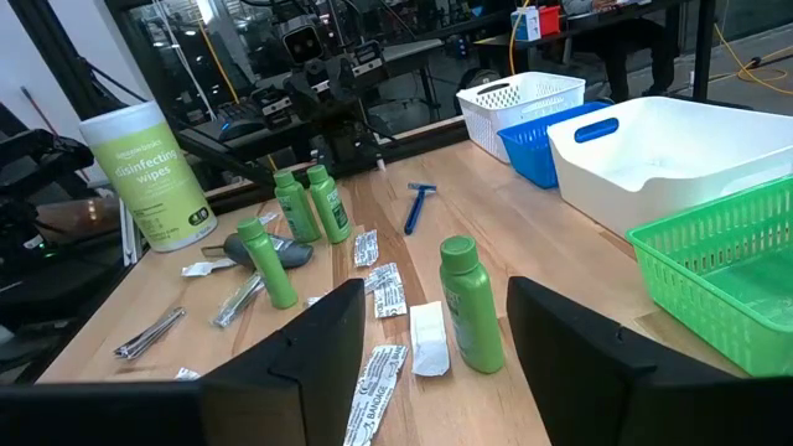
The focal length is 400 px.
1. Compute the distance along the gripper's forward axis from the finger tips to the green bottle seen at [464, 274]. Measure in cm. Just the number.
12.8
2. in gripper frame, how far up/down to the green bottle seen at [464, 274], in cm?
6.2 down
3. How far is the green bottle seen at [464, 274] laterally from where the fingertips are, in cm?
2.6 right
